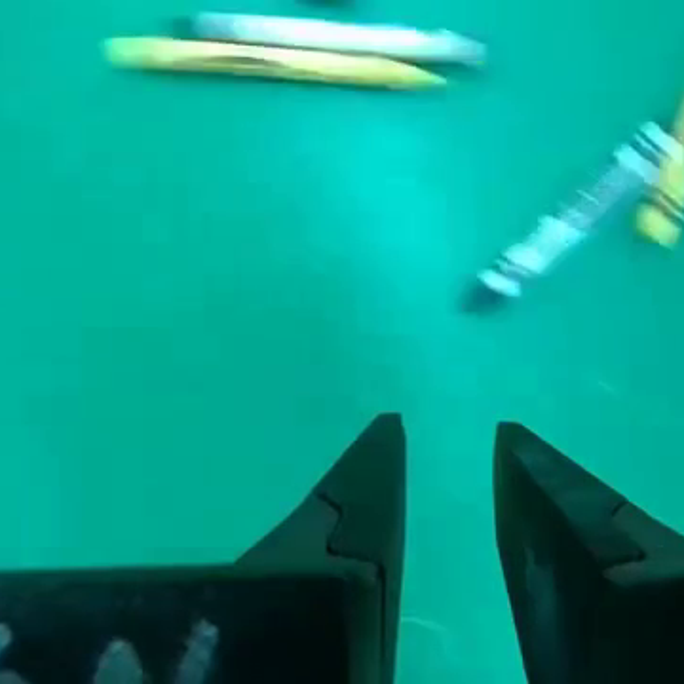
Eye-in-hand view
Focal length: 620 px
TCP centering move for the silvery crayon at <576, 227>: right: 46 mm, then up: 23 mm
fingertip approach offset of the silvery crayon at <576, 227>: 92 mm
